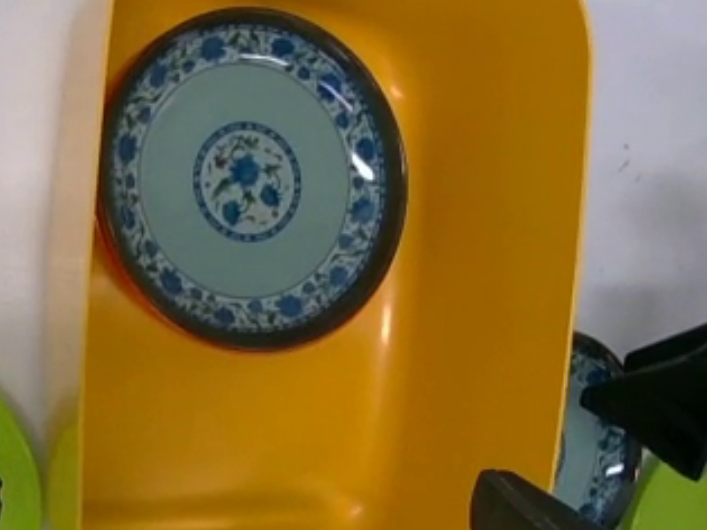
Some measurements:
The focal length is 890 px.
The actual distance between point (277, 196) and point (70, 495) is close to 0.177 m.
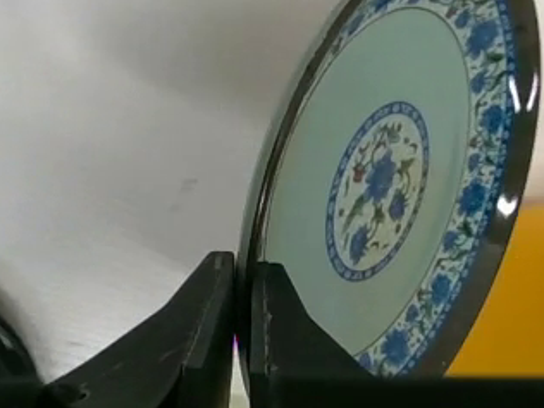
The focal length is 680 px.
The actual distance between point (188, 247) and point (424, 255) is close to 0.117 m.
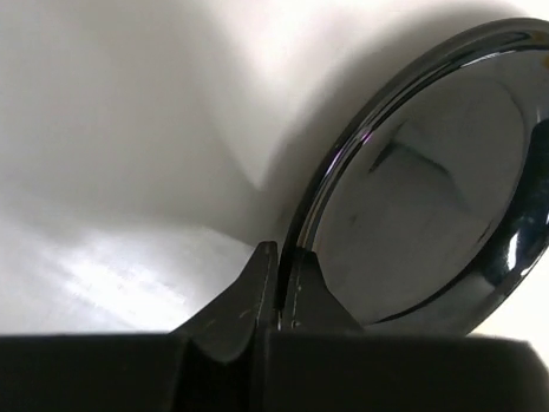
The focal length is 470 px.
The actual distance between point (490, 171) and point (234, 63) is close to 0.115 m.
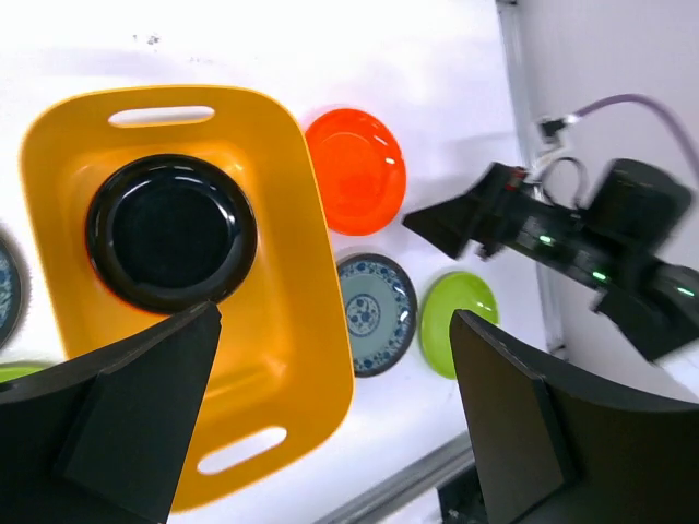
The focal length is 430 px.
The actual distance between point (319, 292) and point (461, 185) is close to 0.320 m.
